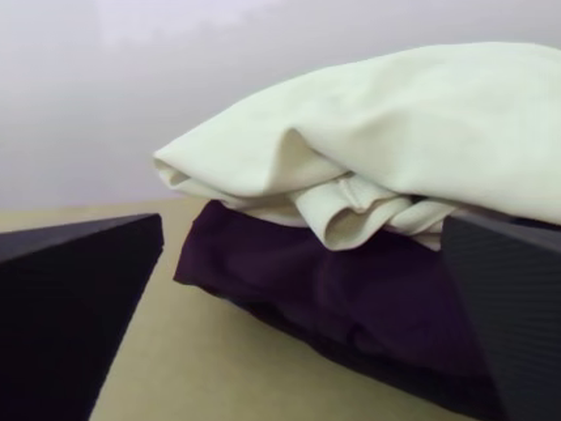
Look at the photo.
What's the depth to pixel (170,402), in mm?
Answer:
~261 millimetres
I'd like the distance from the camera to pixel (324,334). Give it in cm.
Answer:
~25.1 centimetres
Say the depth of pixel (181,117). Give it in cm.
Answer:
~67.5 centimetres
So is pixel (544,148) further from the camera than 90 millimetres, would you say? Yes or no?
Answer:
yes
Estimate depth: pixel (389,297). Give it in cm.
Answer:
~20.7 centimetres
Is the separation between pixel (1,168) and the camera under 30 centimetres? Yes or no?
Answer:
no
